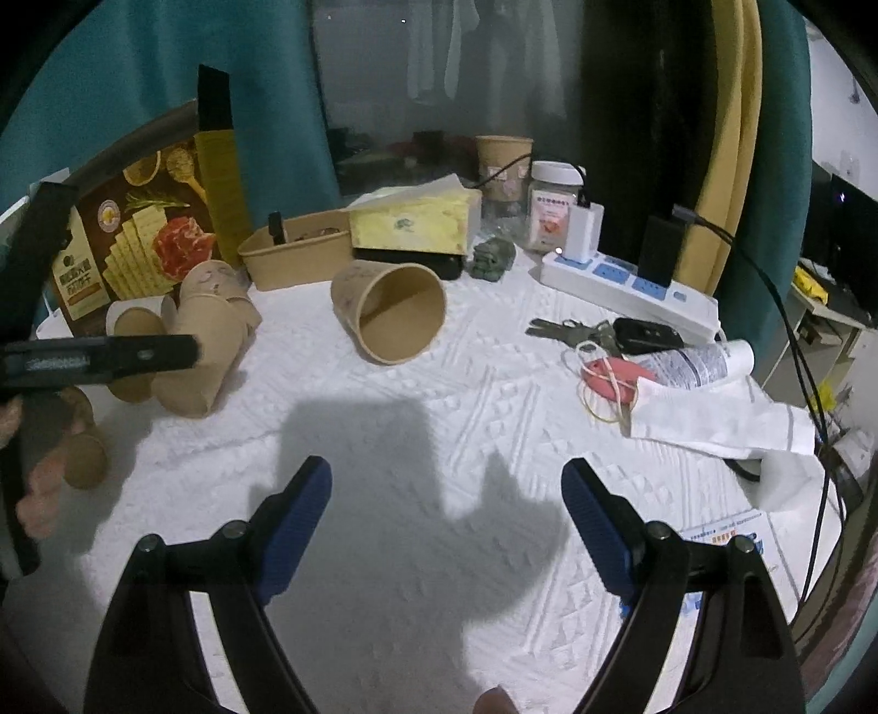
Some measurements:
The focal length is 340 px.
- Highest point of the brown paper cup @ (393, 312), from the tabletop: 68 mm.
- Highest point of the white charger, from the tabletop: 83 mm.
